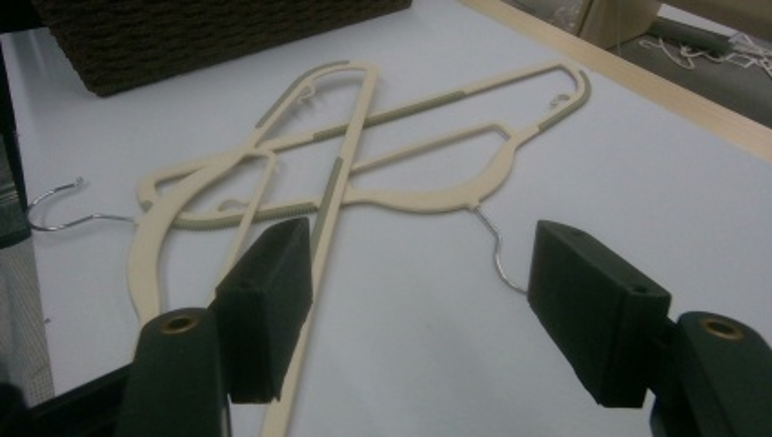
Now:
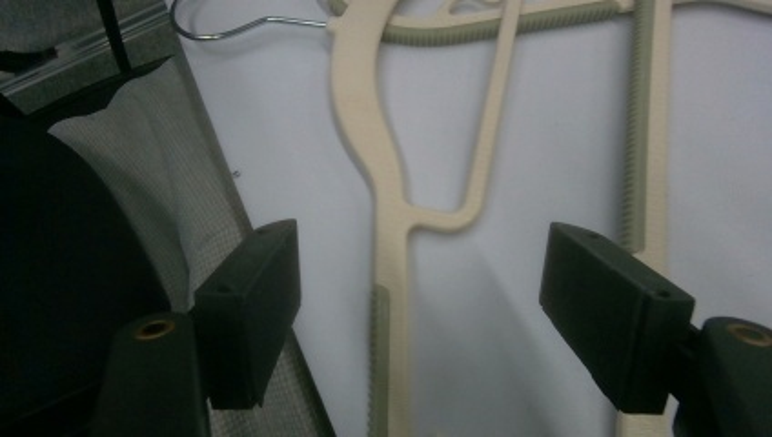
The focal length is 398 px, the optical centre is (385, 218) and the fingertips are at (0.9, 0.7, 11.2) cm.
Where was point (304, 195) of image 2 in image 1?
[94, 332]
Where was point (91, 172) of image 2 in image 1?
out of view
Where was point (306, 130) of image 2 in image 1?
[106, 288]
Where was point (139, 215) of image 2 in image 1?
out of view
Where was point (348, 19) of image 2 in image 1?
[150, 214]
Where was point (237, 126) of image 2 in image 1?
[57, 288]
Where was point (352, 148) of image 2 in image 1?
[133, 299]
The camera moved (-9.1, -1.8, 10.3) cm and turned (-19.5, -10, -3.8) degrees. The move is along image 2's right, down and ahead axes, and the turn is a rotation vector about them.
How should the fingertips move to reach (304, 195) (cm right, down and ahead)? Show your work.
In image 1: (94, 332)
Lens distortion: small
Without the rotation = (94, 332) rotated by (19.5, 10, 3.8) degrees = (194, 174)
Shift in x = 194 - 304 = -110 px
Pixels from centre = 194 - 385 = -191 px
Depth = (focal length * move right - pixels from centre * move ahead) / shift = (398 * (-9.1) - (-191) * 10.3) / (-110) = (-3621.8 - (-1967.3)) / (-110) = -1654.5 / (-110) = 15.0 cm
Right of the camera = (x - centre x) * depth / focal length = (304 - 385) * 15.0 / 398 = -3.1 cm
Down from the camera = (y - centre y) * depth / focal length = (195 - 218) * 15.0 / 398 = -0.9 cm
Offset = (right, down, depth) - fingertips = (-3.1, -0.9, 15.0) - (0.9, 0.7, 11.2) = (-4.0, -1.6, 3.8) cm
Between the fingers? no
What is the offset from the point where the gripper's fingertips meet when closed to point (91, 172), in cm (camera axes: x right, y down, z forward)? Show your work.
In image 1: out of view, so can't triangulate
Depth by eye: about 21.5 cm
Right of the camera: about -16.1 cm
Down from the camera: about -2.5 cm
Offset = (right, down, depth) - fingertips = (-16.1, -2.5, 21.5) - (0.9, 0.7, 11.2) = (-17.0, -3.2, 10.3) cm
Between the fingers? no
